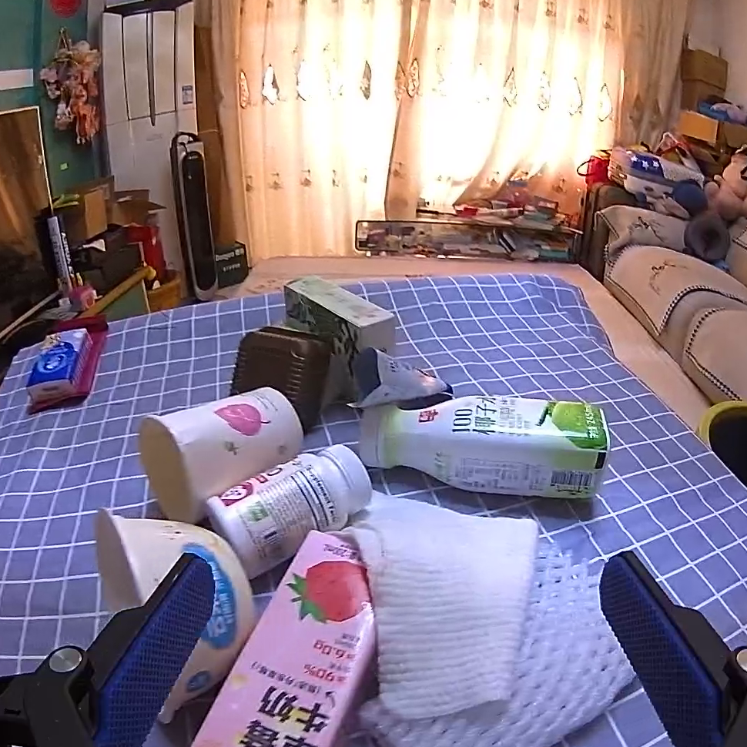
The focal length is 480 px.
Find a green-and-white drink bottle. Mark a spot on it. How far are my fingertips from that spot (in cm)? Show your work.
Where the fingertips would meet: pixel (402, 553), depth ≈ 13.1 cm
Green-and-white drink bottle: pixel (490, 447), depth ≈ 26.8 cm
Ahead = object depth − fingertip depth = 26.8 − 13.1 = 13.7 cm
Right of the fingertips ≈ 5.0 cm
Down from the fingertips ≈ -2.5 cm
Distance = √(ahead² + right² + down²) = √(13.7² + 5.0² + (-2.5)²) = 14.8 cm
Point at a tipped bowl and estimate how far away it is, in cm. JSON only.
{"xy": [163, 541], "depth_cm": 16.3}
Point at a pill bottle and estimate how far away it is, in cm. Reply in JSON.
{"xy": [289, 500], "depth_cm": 23.1}
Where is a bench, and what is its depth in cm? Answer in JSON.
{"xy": [482, 323], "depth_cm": 48.2}
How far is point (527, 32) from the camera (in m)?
1.951
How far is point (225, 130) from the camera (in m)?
2.302
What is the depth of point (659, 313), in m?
1.584
